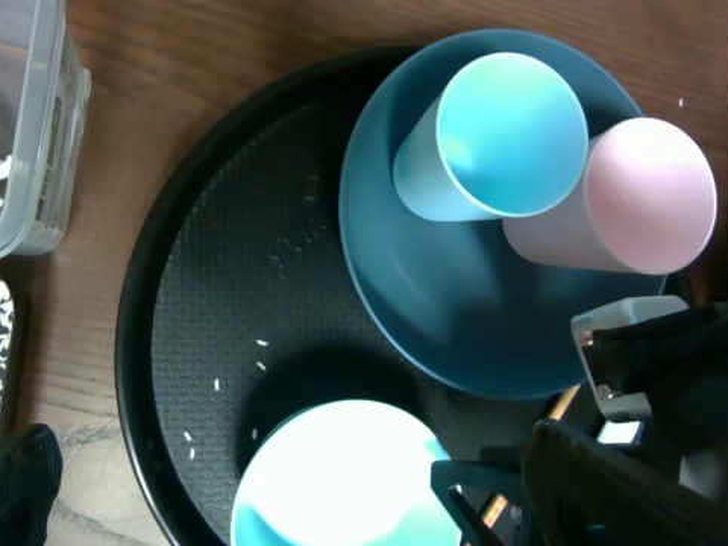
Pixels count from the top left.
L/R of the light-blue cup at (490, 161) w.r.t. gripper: Right
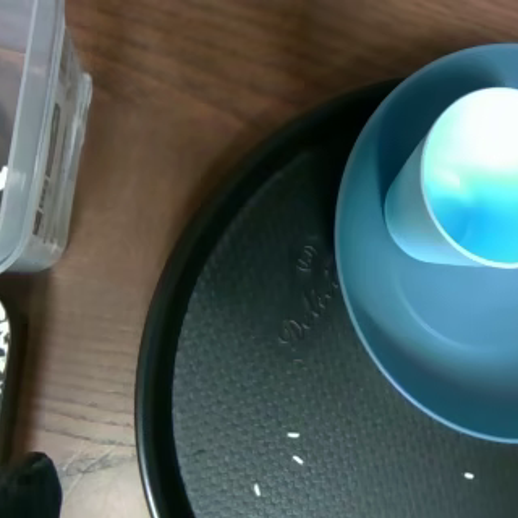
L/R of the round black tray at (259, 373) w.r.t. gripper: Left
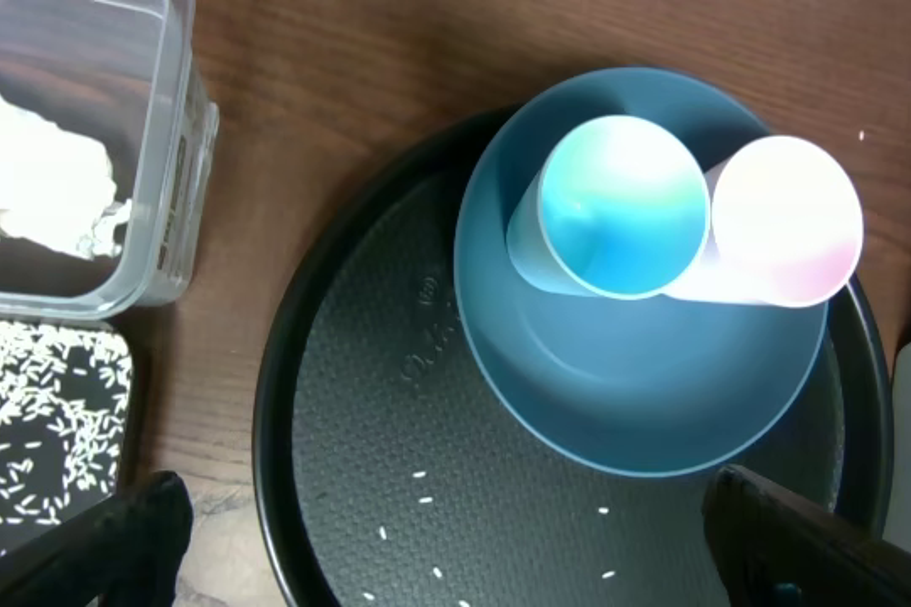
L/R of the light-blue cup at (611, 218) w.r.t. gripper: Right
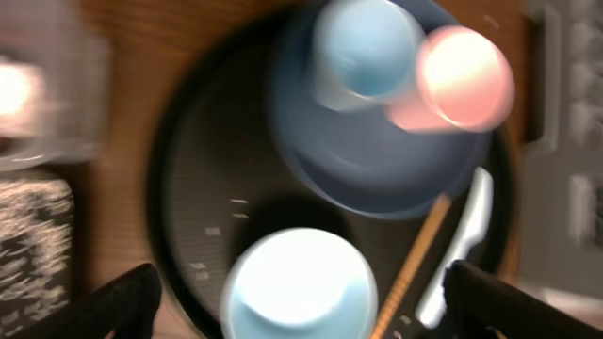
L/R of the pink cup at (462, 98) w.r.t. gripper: Right
